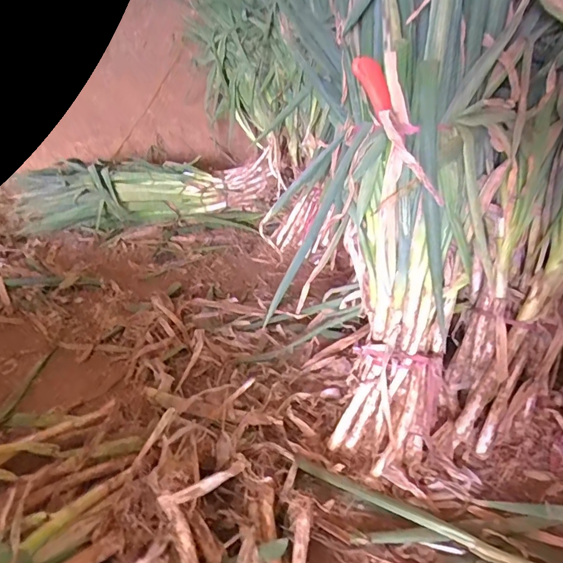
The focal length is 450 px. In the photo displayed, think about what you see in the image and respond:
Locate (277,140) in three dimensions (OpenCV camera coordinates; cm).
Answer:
(-1.6, -56.2, 178.0)

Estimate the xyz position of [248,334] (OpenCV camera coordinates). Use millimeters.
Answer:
(-79, 126, 1069)

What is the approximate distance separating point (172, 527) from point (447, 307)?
1.693 ft

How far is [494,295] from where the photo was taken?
2.415ft

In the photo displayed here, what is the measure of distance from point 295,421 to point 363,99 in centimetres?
56.0

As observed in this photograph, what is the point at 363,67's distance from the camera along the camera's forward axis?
2.050 feet

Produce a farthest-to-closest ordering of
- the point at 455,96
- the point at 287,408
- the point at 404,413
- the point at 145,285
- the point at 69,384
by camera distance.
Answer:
the point at 145,285 > the point at 69,384 > the point at 287,408 > the point at 404,413 > the point at 455,96

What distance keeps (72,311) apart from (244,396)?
0.667m

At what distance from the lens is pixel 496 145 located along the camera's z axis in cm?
62.7

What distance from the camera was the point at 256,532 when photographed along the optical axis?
0.593m

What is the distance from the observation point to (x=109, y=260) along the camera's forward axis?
5.025 ft

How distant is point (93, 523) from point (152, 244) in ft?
3.783

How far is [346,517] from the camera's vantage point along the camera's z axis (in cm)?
68.9

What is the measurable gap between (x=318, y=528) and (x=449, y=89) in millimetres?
662

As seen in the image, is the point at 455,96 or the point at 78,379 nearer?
the point at 455,96

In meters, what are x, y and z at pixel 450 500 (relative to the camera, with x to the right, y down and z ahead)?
(0.262, 0.338, 0.689)

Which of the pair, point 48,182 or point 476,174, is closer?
point 476,174

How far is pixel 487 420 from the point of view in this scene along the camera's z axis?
745 mm

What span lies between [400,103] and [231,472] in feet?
1.916

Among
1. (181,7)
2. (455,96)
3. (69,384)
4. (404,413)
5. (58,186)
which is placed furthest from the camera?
(181,7)

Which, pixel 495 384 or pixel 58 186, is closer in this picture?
pixel 495 384

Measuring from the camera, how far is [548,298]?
71.1 centimetres

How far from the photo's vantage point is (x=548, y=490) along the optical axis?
683 millimetres
